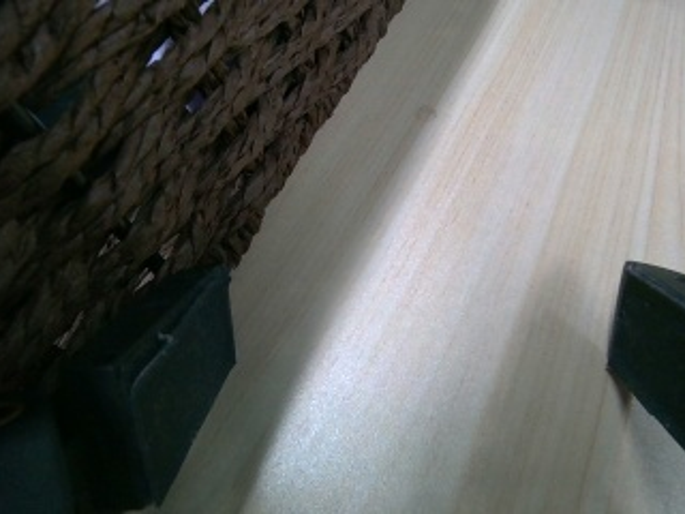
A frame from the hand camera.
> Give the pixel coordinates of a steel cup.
The camera can't see the steel cup from here.
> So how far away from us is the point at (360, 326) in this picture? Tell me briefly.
I'd say 0.106 meters.
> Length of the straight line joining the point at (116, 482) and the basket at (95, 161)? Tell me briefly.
Around 0.050 meters.
